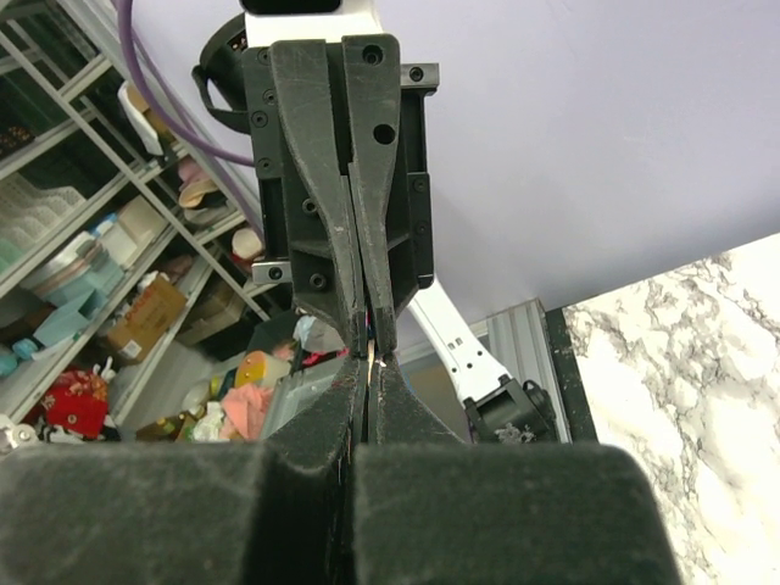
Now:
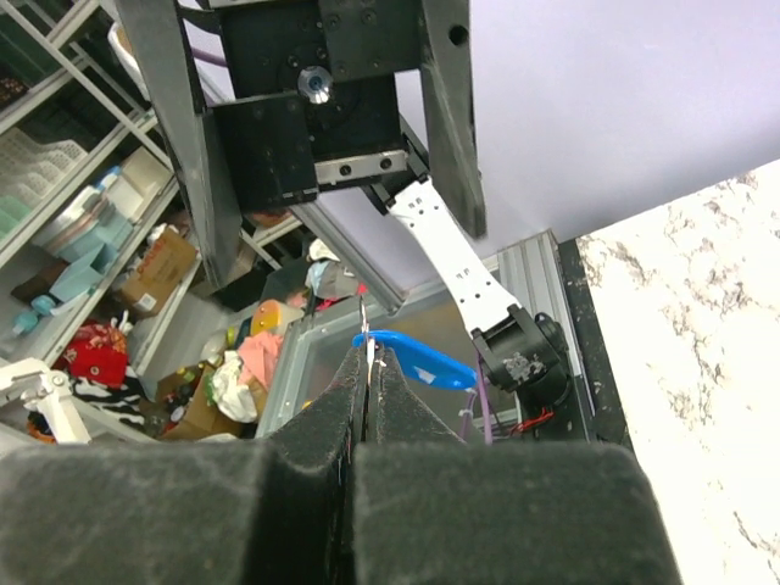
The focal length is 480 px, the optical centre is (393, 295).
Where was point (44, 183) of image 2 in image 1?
[39, 227]
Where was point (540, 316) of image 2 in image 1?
[528, 384]
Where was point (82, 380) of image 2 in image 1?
[57, 429]
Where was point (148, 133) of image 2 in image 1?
[147, 183]
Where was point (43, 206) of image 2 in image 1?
[36, 250]
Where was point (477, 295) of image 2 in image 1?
[469, 365]
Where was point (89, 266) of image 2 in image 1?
[77, 311]
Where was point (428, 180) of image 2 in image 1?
hidden
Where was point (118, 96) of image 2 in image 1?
[121, 147]
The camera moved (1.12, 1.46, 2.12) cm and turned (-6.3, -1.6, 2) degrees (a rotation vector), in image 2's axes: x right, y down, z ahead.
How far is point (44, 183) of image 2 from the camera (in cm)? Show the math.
Same point in image 1: (39, 227)
Lens distortion: small
Without the rotation = (39, 227) rotated by (6.3, 1.6, -2) degrees = (49, 186)
Shift in x = 49 − 44 = 5 px, too small to triangulate
Estimated depth ≈ 203.7 cm
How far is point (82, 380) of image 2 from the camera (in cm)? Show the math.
Same point in image 1: (57, 429)
Lens distortion: small
Without the rotation = (57, 429) rotated by (6.3, 1.6, -2) degrees = (88, 382)
Shift in x = 88 − 82 = 6 px, too small to triangulate
Estimated depth ≈ 173.2 cm
